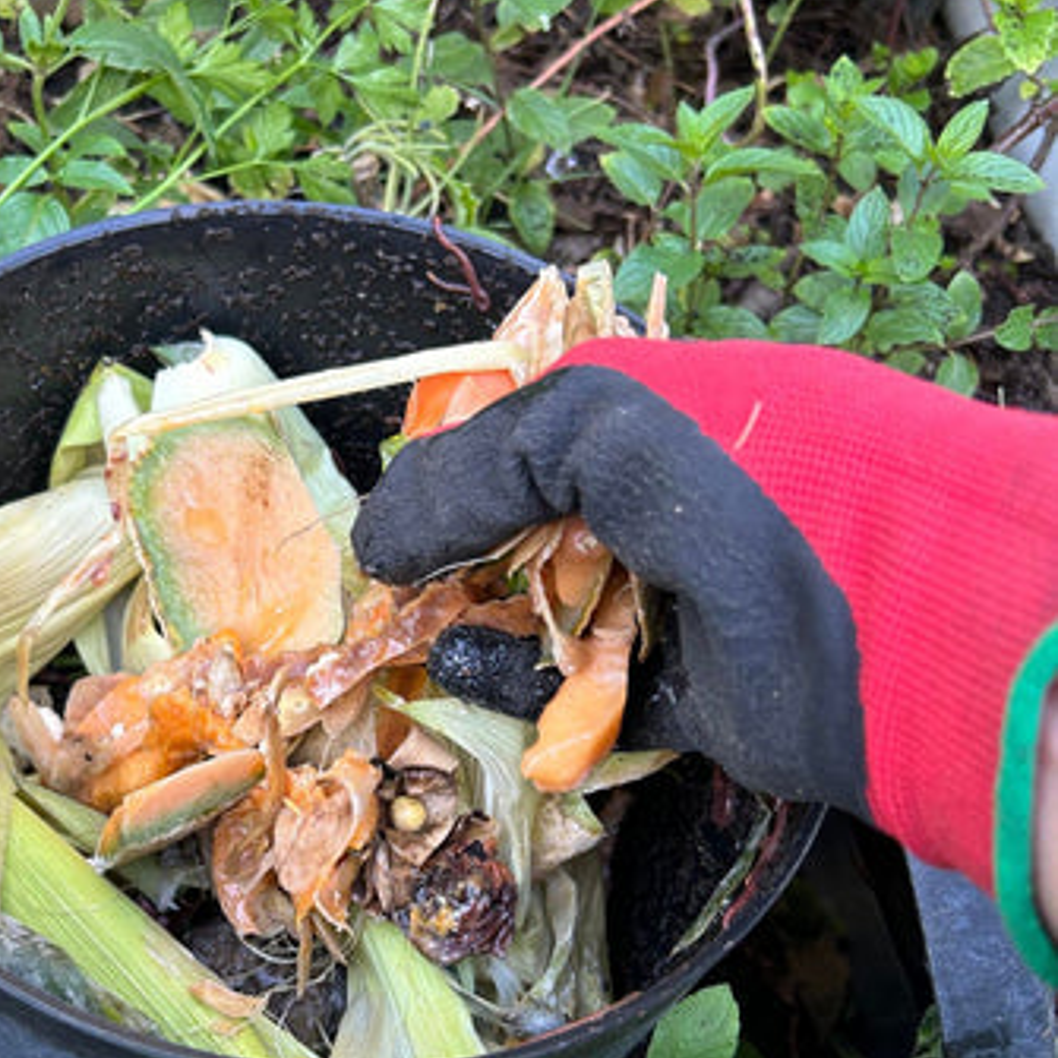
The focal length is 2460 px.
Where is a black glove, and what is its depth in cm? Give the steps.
Location: (664, 532)
Endpoints: (462, 424), (860, 727)
Span in the image = √((860 - 462)² + (727 - 424)²) = 500 px
True span ≈ 10.2 cm
Distance from the camera = focal length × true span / span in the image = 2460 × 10.2 / 500 = 50.2 cm
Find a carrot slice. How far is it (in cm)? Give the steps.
Location: (585, 699)
Endpoints: (547, 791), (630, 582)
Span in the image = √((630 - 547)² + (791 - 582)²) = 225 px
True span ≈ 5.1 cm
Distance from the camera = focal length × true span / span in the image = 2460 × 5.1 / 225 = 55.8 cm
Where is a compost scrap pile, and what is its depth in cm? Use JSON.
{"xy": [266, 724], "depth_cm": 59.0}
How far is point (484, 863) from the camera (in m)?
0.585
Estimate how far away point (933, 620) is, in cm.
46.8
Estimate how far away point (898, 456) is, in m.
0.485
